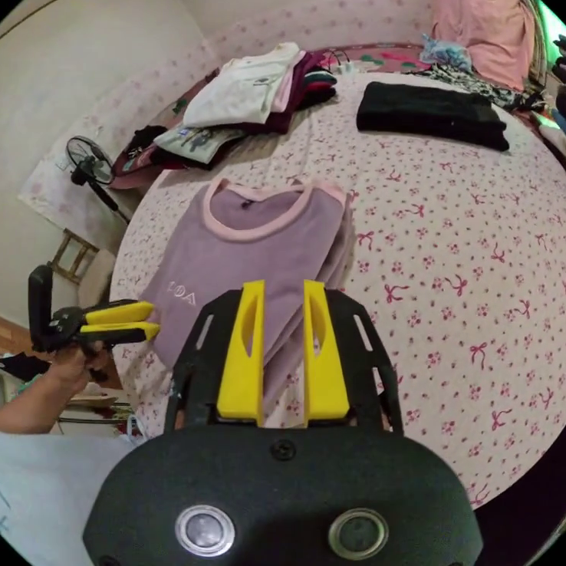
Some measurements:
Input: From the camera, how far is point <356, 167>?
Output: 34 cm.
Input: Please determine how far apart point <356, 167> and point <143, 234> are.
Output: 54 cm.
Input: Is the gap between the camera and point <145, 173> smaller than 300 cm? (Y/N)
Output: Y.
